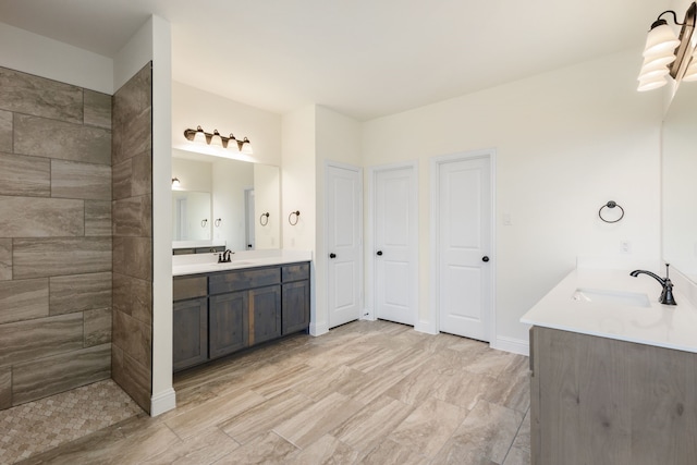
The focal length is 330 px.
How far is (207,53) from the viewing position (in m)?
2.65

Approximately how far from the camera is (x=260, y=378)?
8.87ft

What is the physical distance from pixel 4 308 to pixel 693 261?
4.13m

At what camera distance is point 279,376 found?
2.74 meters

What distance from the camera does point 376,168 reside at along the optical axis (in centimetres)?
425

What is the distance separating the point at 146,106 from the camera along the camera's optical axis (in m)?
2.23

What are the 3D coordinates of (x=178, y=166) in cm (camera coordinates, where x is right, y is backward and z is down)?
(-166, -319, -65)

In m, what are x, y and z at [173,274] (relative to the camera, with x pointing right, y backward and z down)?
(-1.36, -2.55, 0.33)

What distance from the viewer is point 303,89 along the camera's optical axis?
3.34 metres

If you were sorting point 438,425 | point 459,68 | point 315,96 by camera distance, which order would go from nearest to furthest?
point 438,425 → point 459,68 → point 315,96

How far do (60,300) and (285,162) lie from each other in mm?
2487

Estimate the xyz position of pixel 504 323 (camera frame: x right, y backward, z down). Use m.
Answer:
(1.56, -3.26, 0.91)

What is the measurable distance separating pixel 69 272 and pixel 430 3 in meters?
3.21

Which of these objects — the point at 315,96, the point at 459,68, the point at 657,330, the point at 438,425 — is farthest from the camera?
the point at 315,96

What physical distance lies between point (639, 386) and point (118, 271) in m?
3.23

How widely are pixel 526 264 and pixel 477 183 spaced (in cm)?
97

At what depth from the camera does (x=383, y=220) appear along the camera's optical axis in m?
4.28

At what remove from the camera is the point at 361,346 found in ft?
11.2

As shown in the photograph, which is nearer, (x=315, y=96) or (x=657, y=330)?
(x=657, y=330)

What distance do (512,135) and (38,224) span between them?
4.04 metres

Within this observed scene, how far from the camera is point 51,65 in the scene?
2.44 metres

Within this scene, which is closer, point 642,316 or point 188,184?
point 642,316

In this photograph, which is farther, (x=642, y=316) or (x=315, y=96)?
(x=315, y=96)
